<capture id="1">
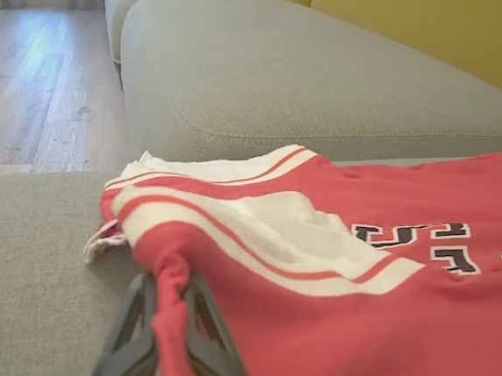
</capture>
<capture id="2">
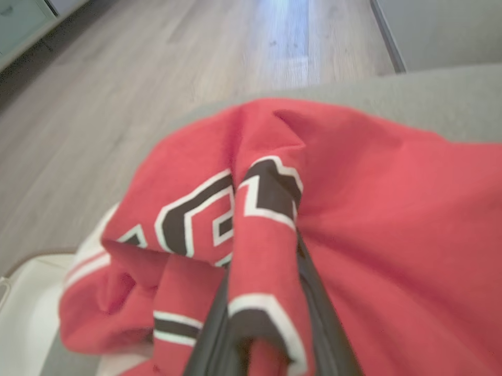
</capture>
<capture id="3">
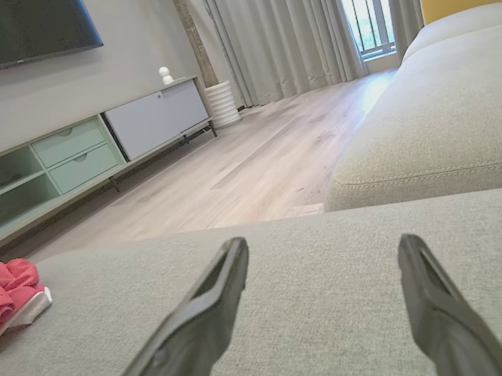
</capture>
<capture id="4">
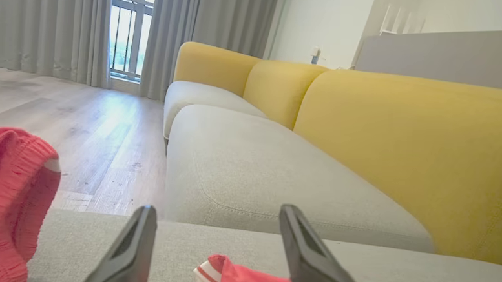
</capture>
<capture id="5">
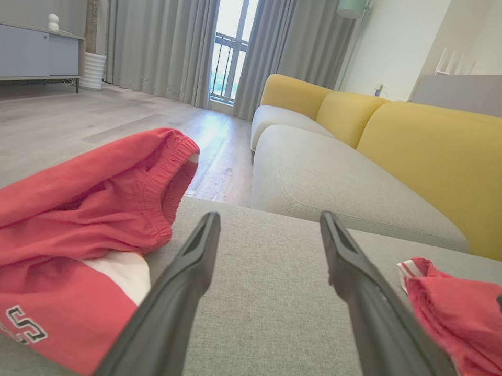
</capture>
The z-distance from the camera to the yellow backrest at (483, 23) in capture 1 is 87cm.
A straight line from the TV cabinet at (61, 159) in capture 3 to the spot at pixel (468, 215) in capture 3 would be 219cm long.
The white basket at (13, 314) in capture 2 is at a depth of 48cm.
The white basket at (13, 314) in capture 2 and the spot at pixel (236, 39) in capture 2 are 123cm apart.
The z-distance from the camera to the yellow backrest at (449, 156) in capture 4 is 80cm.
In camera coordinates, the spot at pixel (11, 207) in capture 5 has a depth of 19cm.
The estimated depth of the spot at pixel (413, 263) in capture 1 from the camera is 21cm.
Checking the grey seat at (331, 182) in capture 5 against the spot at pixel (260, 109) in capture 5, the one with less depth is the grey seat at (331, 182) in capture 5.
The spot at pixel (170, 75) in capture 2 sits 113cm from the camera.
